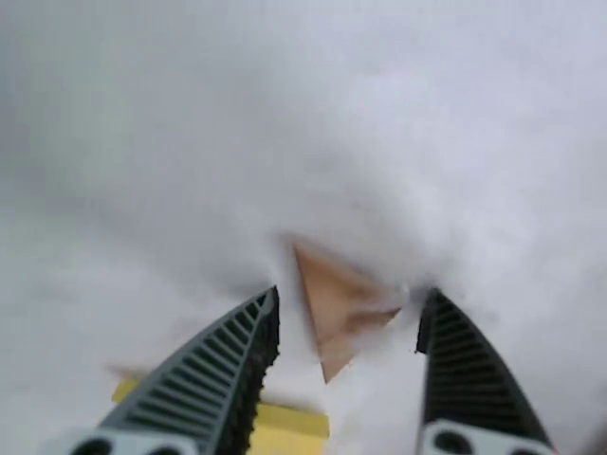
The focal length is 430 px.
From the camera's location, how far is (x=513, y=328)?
0.122 m

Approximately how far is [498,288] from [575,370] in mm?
42

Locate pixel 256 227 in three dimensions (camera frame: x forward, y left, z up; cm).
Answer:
(10.9, 1.2, 0.0)

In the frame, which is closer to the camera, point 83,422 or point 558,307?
point 558,307

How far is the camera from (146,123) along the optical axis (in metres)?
0.097

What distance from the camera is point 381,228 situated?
10.8cm

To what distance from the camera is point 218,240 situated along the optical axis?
0.111 m

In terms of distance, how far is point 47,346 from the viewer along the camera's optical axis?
0.428 feet

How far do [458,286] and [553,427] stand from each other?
0.232 feet

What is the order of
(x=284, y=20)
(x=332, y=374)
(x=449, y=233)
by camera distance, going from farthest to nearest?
(x=332, y=374), (x=449, y=233), (x=284, y=20)

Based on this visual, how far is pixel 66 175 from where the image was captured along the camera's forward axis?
10.3cm

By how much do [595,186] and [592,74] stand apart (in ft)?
0.087

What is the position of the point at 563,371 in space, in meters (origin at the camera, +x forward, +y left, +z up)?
(0.130, -0.079, -0.043)

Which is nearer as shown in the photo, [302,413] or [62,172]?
[62,172]

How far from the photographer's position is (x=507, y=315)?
0.394 feet

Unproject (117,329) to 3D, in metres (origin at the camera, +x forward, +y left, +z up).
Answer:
(0.126, 0.055, -0.029)

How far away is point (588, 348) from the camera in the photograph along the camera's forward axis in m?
0.126

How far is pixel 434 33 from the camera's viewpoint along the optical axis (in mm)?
86

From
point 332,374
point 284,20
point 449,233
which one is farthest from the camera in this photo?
point 332,374

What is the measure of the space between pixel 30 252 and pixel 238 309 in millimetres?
58

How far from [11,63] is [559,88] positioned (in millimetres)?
116

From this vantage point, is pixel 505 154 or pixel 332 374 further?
pixel 332 374

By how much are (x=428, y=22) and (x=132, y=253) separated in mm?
89
